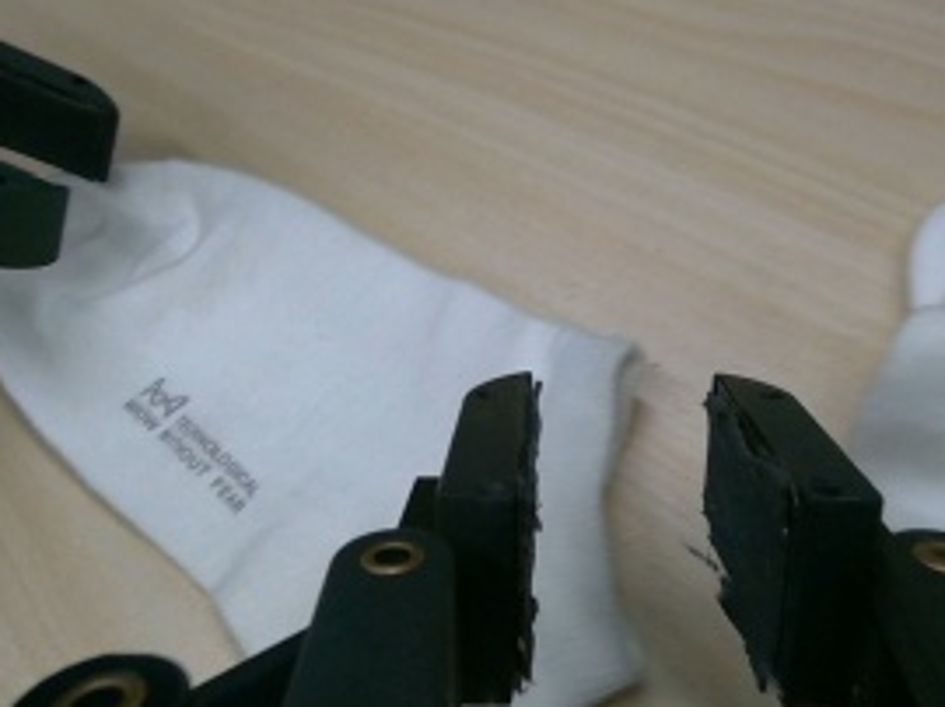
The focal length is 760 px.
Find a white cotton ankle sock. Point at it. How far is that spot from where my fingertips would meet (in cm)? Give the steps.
Where the fingertips would meet: pixel (615, 432), depth ~ 11.2 cm
White cotton ankle sock: pixel (239, 362), depth ~ 17.0 cm
Ahead = object depth - fingertip depth = 17.0 - 11.2 = 5.8 cm
Right of the fingertips ~ -7.9 cm
Down from the fingertips ~ -1.2 cm
Distance = sqrt(ahead**2 + right**2 + down**2) = sqrt(5.8**2 + (-7.9)**2 + (-1.2)**2) = 9.9 cm
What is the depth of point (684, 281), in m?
0.163
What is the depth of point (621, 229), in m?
0.174
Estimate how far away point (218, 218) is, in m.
0.189
